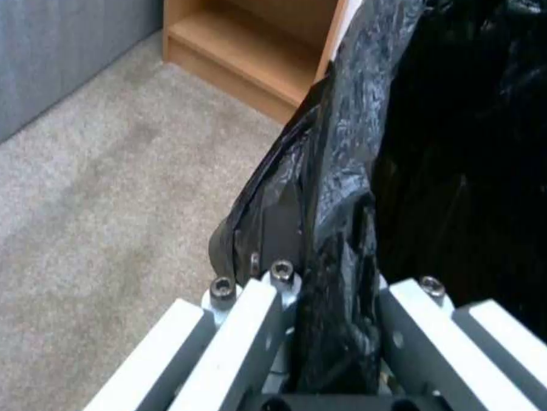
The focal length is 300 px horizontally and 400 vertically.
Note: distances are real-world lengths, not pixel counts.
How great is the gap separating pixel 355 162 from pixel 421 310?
3.8 centimetres

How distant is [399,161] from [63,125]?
58.1 centimetres

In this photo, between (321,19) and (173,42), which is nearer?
(173,42)

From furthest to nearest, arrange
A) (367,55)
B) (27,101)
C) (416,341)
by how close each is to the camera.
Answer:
(27,101)
(367,55)
(416,341)

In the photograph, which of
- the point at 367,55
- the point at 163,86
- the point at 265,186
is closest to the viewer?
the point at 367,55

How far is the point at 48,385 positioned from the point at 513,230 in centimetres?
45.7

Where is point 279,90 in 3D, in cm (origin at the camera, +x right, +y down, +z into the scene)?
(1.4, -20.2, 69.2)

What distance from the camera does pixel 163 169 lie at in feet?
1.80

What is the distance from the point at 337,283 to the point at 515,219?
0.18 meters

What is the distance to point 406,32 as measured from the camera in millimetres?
108

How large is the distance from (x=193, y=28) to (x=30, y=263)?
52.3 centimetres

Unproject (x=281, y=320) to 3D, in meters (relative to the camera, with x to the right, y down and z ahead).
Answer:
(0.002, 0.028, 0.095)

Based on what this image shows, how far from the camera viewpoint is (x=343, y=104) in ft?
0.33

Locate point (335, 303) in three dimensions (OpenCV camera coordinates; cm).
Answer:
(1.8, 2.2, 8.8)

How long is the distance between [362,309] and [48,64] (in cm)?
62.3

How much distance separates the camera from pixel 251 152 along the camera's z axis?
643mm

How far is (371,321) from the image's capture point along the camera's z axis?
90 millimetres

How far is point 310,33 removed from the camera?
88.1 centimetres

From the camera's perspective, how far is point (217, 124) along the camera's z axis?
0.66m

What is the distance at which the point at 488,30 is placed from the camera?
15.7 cm

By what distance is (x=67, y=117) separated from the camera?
549mm

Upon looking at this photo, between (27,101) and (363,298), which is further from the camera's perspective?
(27,101)
